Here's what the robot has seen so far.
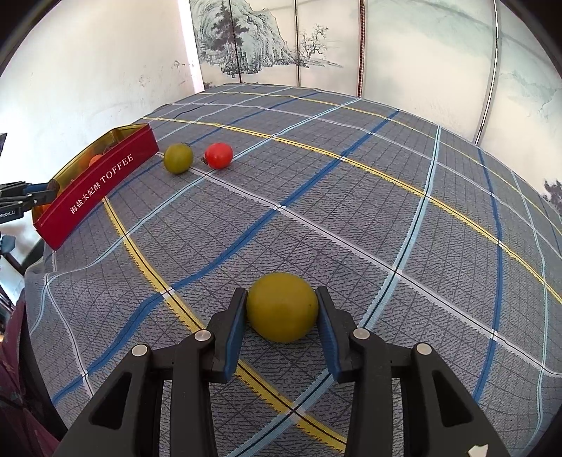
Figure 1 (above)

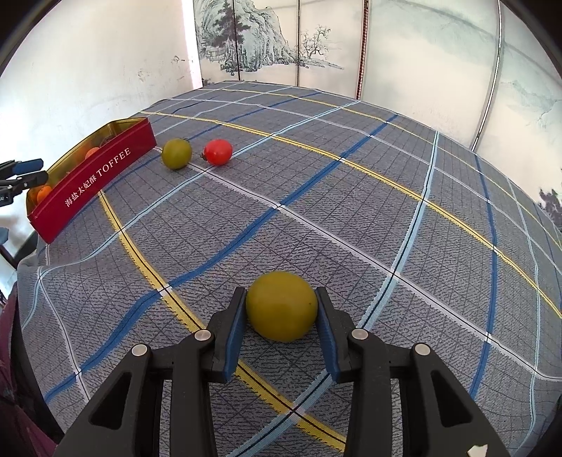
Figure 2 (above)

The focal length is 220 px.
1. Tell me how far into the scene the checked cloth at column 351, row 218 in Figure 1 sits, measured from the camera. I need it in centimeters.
16.8
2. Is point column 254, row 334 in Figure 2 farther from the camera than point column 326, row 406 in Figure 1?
Yes
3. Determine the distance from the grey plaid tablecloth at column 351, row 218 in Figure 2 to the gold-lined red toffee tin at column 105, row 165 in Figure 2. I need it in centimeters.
31.0
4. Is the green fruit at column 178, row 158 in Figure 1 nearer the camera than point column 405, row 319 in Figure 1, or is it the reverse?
point column 405, row 319 in Figure 1
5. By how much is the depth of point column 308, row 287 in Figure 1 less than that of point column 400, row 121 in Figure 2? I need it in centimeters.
25.1
